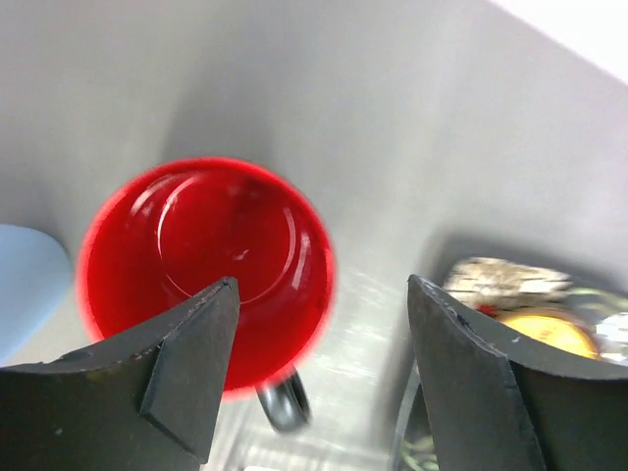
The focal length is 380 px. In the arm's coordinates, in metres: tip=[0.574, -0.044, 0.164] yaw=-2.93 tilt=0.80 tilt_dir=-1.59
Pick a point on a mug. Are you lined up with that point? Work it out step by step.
Mug: at (197, 221)
Spot straight below the gripper: (285, 248)
Error right in the image ~ -0.057 m
Error up in the image ~ 0.019 m
Image right, in the arm's axes = (cos(yaw), sin(yaw)) = (cos(-2.93), sin(-2.93)) = (-0.978, -0.210)
Image up, in the arm's axes = (-sin(yaw), cos(yaw)) = (0.210, -0.978)
Move = error right * image right + error up * image up = -0.057 * (-0.978, -0.210) + 0.019 * (0.210, -0.978) = (0.060, -0.007) m
New position = tip + move = (0.574, -0.044) + (0.060, -0.007) = (0.634, -0.051) m
Distance to move = sqrt(0.060**2 + (-0.007)**2) = 0.060 m
Lined up (within 0.02 m)? 0.060 >= 0.02, so no
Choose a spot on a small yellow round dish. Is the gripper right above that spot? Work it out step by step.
Small yellow round dish: at (548, 326)
Spot straight below the gripper: (285, 248)
Error right in the image ~ 0.205 m
Error up in the image ~ -0.068 m
Image right, in the arm's axes = (cos(yaw), sin(yaw)) = (cos(-2.93), sin(-2.93)) = (-0.978, -0.210)
Image up, in the arm's axes = (-sin(yaw), cos(yaw)) = (0.210, -0.978)
Move = error right * image right + error up * image up = 0.205 * (-0.978, -0.210) + (-0.068) * (0.210, -0.978) = (-0.215, 0.023) m
New position = tip + move = (0.574, -0.044) + (-0.215, 0.023) = (0.359, -0.021) m
Distance to move = sqrt((-0.215)**2 + 0.023**2) = 0.216 m
Lined up (within 0.02 m)? 0.216 >= 0.02, so no
